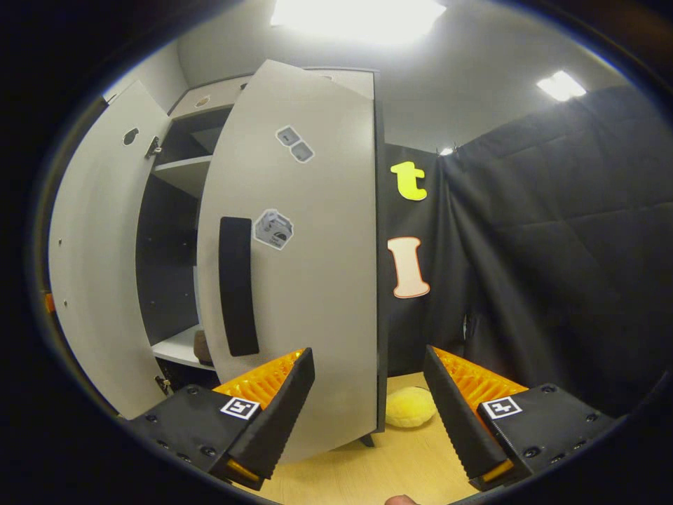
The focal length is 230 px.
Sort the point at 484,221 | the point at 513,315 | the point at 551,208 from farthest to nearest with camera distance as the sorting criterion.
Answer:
the point at 484,221 → the point at 513,315 → the point at 551,208

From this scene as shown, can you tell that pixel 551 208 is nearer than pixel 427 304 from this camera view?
Yes

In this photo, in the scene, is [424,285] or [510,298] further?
[424,285]

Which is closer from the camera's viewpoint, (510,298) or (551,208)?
(551,208)

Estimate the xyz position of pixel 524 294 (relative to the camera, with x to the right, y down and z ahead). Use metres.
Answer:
(0.782, 0.203, 0.682)

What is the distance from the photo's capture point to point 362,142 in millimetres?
341

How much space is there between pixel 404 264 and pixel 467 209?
1.630 feet

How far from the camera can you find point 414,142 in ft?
3.896

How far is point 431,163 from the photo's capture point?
3.905ft

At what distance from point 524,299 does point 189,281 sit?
1250mm

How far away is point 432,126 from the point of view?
3.837 feet

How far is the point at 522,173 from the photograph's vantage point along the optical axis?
2.168ft

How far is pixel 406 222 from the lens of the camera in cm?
106.9

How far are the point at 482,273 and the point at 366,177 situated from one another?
89.0 cm

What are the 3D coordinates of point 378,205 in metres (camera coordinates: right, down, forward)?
(0.065, -0.083, 0.336)

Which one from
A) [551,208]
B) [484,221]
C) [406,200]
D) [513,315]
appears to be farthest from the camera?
[406,200]

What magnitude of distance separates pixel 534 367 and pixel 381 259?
0.934 meters

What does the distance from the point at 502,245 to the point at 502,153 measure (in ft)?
1.711

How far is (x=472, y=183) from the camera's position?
0.970 m

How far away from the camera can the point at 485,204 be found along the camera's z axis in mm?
891

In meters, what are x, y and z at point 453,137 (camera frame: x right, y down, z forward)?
(0.750, -0.897, 1.162)

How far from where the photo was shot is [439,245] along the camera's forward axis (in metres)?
1.067

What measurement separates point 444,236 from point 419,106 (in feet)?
3.400
